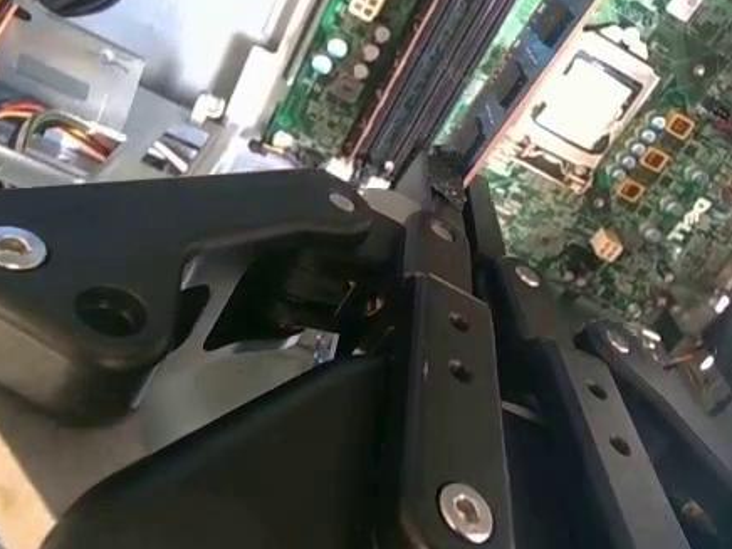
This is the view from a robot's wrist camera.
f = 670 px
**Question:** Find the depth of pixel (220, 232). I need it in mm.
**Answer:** 91 mm from the camera.

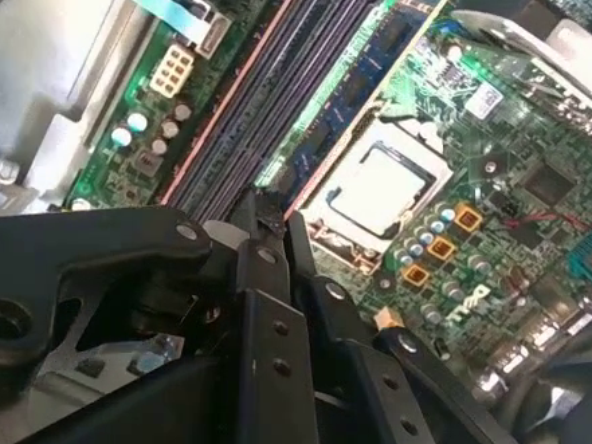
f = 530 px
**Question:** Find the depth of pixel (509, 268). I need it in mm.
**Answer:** 280 mm from the camera.

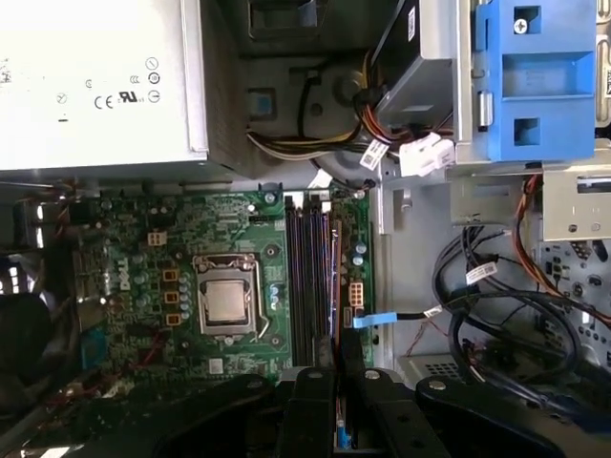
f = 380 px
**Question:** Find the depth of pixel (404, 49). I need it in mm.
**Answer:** 184 mm from the camera.

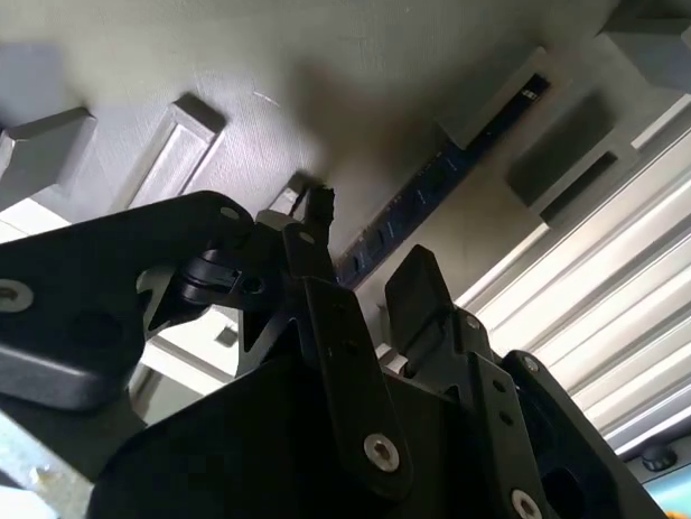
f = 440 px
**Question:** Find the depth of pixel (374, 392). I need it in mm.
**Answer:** 74 mm from the camera.

